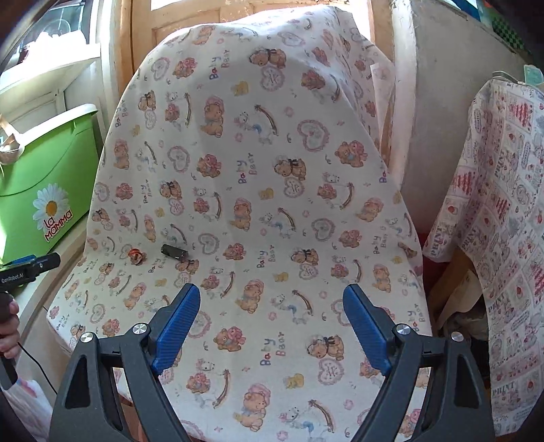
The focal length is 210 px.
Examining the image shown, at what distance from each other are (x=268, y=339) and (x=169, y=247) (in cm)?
20.4

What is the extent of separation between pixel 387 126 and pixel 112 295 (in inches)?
23.22

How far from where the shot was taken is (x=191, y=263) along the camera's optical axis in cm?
28.3

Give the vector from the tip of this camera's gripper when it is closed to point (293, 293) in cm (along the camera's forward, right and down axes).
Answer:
(10.5, 2.4, 3.8)

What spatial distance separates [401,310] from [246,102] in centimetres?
28.9

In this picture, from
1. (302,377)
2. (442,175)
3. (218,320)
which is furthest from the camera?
(442,175)

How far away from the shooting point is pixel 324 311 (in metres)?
0.212

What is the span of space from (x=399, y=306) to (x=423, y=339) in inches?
6.77

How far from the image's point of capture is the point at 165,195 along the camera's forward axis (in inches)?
10.52

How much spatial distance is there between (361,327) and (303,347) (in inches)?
4.74

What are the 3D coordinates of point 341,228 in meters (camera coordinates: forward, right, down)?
(0.278, 0.096, -0.001)

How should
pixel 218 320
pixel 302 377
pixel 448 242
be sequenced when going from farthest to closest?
pixel 448 242 → pixel 218 320 → pixel 302 377

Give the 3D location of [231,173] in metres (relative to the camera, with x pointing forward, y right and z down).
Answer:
(0.243, -0.049, -0.067)

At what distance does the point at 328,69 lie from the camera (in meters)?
0.175

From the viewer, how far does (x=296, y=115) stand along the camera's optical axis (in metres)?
0.190

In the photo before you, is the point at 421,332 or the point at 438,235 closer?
the point at 421,332

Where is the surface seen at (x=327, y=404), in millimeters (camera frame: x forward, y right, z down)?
(131, 49, 154)

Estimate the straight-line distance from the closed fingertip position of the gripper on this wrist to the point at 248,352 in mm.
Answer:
102

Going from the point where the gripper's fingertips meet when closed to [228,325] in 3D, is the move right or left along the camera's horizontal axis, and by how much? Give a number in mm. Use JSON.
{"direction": "left", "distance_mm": 48}

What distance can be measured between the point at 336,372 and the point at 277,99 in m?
0.272

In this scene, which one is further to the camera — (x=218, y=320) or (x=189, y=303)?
(x=218, y=320)

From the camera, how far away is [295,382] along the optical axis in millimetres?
152

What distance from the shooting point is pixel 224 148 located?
22.5 centimetres

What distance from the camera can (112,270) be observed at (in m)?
0.270

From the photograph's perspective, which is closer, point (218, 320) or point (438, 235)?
point (218, 320)

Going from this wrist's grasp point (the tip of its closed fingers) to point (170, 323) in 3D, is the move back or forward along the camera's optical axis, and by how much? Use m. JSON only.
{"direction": "back", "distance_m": 0.055}

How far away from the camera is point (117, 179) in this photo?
0.835 ft
